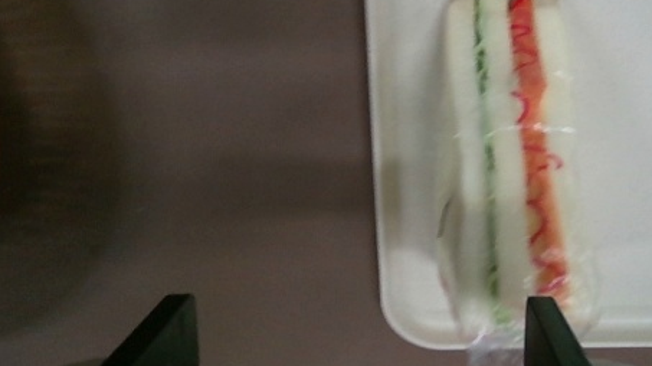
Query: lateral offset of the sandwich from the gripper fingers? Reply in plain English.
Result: Relative to the jaws, the side-to-side position of the sandwich is 0.055 m to the right.
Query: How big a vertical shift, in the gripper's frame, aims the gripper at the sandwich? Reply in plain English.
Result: Relative to where the jaws point in the wrist view, the sandwich is 0.030 m up.
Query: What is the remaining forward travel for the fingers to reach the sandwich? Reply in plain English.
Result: Along the gripper's pointing direction, the sandwich lies ahead of the fingertips by 0.064 m.
